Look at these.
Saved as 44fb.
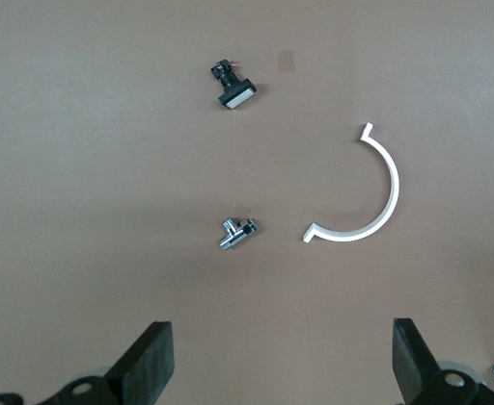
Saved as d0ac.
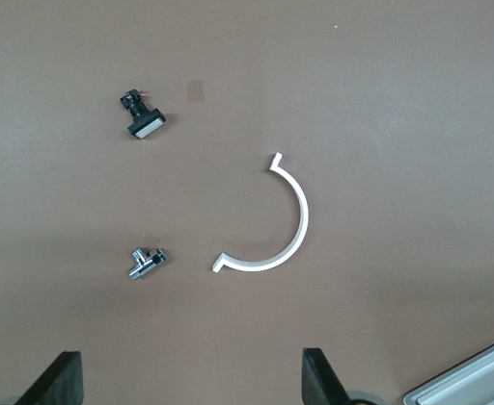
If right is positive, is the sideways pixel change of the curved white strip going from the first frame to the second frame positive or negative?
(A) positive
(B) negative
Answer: (B)
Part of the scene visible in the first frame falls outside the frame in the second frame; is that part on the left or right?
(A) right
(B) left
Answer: (B)
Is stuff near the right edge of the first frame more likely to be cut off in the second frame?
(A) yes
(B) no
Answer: (B)
